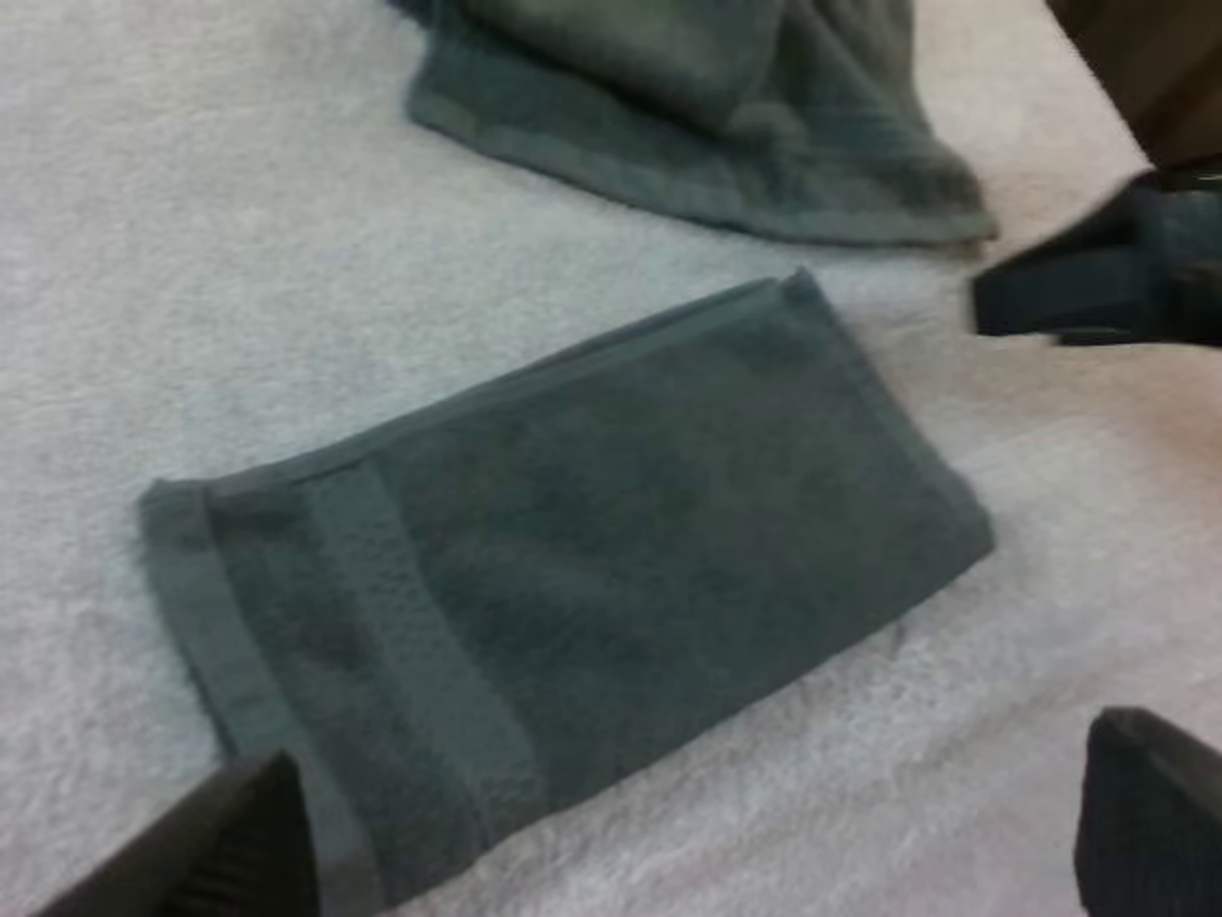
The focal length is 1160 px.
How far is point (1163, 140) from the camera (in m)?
1.236
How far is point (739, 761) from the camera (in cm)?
39.1
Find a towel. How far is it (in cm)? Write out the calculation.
Position in the image: (482, 606)
Endpoints: (470, 393), (672, 750)
Apparent size = √((672 − 470)² + (750 − 393)²) = 410 px
Real size ≈ 14.1 cm
Distance from the camera = focal length × real size ÷ apparent size = 1160 × 14.1 ÷ 410 = 39.9 cm
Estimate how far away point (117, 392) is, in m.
0.360
